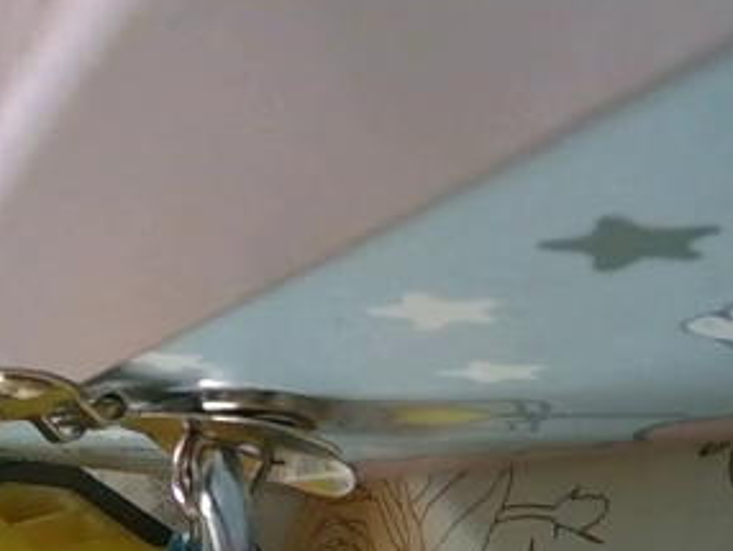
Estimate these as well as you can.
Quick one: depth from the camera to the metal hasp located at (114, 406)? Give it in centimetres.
7.6 centimeters
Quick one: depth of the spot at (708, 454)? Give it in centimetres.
9.9 centimeters
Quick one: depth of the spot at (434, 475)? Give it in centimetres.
13.3 centimeters
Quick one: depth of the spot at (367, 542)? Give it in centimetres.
14.3 centimeters
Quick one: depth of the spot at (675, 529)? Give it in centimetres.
10.0 centimeters
